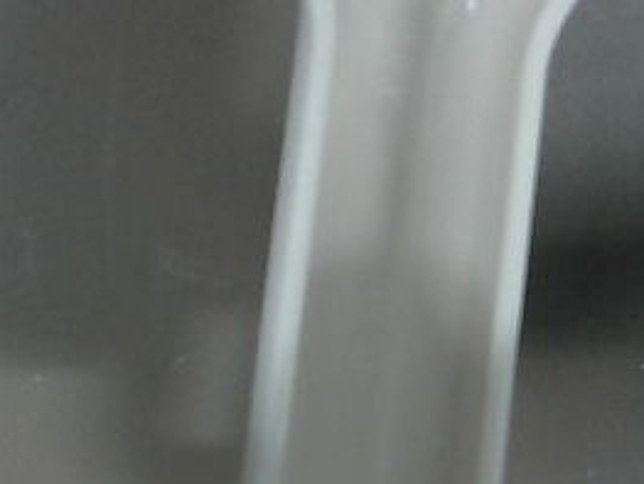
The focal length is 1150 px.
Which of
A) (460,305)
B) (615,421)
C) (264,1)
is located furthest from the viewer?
(615,421)

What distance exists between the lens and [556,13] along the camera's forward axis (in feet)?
0.496

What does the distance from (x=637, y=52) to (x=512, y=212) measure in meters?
0.074

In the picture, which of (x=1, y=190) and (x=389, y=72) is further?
(x=1, y=190)

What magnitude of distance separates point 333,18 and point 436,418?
5.2cm

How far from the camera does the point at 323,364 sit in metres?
0.147

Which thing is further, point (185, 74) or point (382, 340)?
point (185, 74)

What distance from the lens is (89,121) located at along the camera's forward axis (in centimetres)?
20.5

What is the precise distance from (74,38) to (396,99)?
7.7cm

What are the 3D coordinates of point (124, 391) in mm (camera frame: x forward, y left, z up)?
(217, 38, -28)

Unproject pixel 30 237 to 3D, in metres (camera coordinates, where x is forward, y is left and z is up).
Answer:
(0.209, 0.053, 0.001)

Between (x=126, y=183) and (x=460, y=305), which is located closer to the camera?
(x=460, y=305)

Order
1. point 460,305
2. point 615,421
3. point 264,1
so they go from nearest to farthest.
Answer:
1. point 460,305
2. point 264,1
3. point 615,421

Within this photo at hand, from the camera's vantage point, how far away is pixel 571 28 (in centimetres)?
20.6

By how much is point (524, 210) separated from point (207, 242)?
0.253 feet

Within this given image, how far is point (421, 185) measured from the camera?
5.85 inches

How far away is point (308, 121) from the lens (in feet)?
0.480

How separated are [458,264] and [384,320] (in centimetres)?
1.2

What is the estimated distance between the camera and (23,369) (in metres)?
0.215

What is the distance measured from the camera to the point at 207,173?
0.683 ft

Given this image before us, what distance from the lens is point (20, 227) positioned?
20.9 cm

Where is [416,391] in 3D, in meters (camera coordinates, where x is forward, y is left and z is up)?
(0.146, -0.012, -0.019)

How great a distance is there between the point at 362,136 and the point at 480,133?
1.5cm
